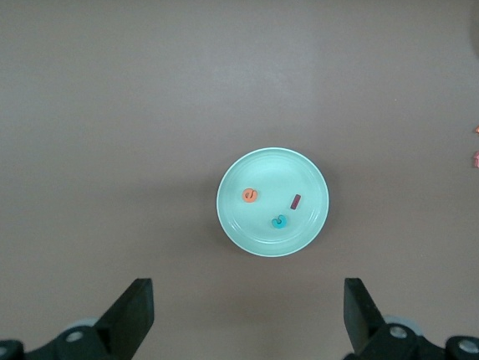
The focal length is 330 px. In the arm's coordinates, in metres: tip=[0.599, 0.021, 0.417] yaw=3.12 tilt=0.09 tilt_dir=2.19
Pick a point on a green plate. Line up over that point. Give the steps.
Green plate: pixel (267, 168)
Spot straight below the gripper: (251, 160)
Gap right in the picture ≈ 0.028 m
Gap up in the picture ≈ -0.015 m
Picture right, in the arm's axes = (cos(yaw), sin(yaw)) = (cos(3.12), sin(3.12)) = (-1.000, 0.022)
Picture up, in the arm's axes = (-sin(yaw), cos(yaw)) = (-0.022, -1.000)
Move = gap right × picture right + gap up × picture up = 0.028 × (-1.000, 0.022) + (-0.015) × (-0.022, -1.000) = (-0.028, 0.016) m
New position = tip + move = (0.599, 0.021) + (-0.028, 0.016) = (0.571, 0.037) m
Length of the move = √((-0.028)² + 0.016²) = 0.032 m
Already lined up (within 0.02 m)? 0.032 ≥ 0.02, so no
